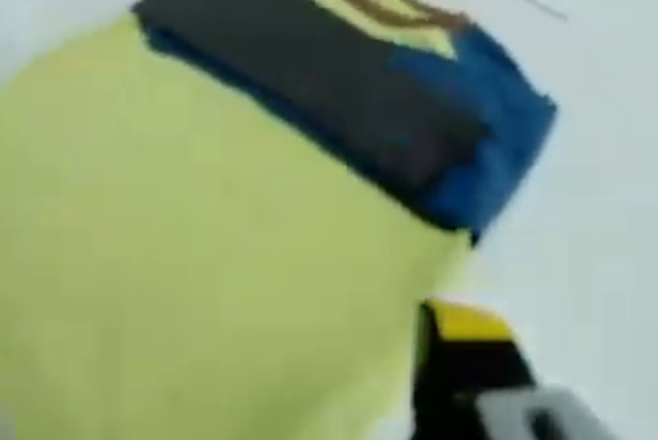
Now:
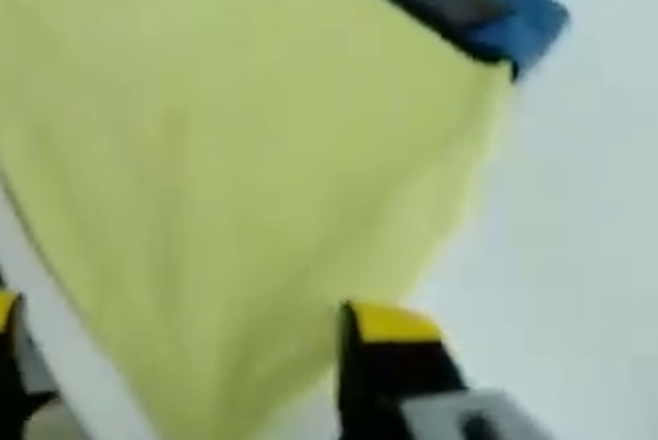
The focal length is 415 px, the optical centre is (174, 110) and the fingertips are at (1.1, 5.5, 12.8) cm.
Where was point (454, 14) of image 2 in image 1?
[413, 167]
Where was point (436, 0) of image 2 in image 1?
[394, 152]
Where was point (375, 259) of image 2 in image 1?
out of view
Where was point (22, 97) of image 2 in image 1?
out of view
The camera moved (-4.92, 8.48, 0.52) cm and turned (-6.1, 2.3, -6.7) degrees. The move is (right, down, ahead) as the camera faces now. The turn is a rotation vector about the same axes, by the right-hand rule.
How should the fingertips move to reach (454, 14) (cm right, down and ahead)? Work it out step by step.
Match in image 1: (413, 167)
Lens distortion: too large to triangulate
Depth by eye ≈ 20.8 cm
Right of the camera ≈ 17.2 cm
Down from the camera ≈ -5.9 cm
From the fingertips = (right, down, depth) - fingertips = (17.2, -5.9, 20.8) - (1.1, 5.5, 12.8) = (16.1, -11.4, 8.0) cm
Would the fingertips close on that exact spot? no
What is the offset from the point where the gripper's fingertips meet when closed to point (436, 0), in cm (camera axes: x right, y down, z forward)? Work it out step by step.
Match in image 1: (394, 152)
Lens distortion: too large to triangulate
Depth by eye ≈ 21.7 cm
Right of the camera ≈ 16.5 cm
Down from the camera ≈ -6.9 cm
From the fingertips = (right, down, depth) - fingertips = (16.5, -6.9, 21.7) - (1.1, 5.5, 12.8) = (15.4, -12.4, 8.9) cm
Would the fingertips close on that exact spot? no
